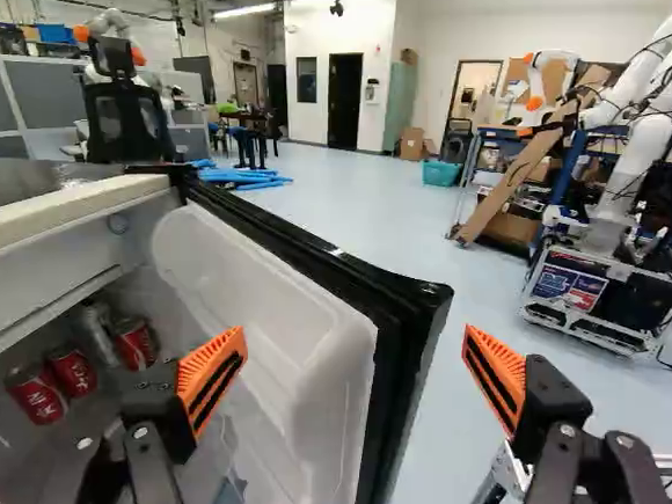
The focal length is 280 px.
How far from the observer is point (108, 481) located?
0.102m

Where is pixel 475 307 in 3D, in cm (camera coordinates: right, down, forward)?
(79.0, 31.6, 150.0)

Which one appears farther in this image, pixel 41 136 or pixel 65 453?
pixel 41 136

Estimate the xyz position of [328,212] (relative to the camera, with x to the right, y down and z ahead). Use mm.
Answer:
(-72, -397, 2895)

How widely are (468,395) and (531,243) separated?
149.0cm

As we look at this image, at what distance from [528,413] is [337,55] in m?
7.684

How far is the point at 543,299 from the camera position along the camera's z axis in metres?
1.289

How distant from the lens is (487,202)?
6.805ft

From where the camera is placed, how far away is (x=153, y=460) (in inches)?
3.68

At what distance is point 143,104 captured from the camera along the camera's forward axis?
5.273 feet

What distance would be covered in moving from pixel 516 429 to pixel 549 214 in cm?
159.7

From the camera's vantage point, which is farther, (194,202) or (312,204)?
(312,204)

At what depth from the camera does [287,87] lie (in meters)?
7.275

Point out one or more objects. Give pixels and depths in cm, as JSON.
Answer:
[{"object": "printed panel", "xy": [567, 287], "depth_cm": 122.2}, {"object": "fridge", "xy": [68, 214], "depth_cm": 31.4}]

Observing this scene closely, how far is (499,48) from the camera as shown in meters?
5.290

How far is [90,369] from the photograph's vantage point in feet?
1.776

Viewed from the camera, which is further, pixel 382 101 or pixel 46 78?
pixel 382 101

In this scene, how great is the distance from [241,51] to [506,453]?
884.8 cm
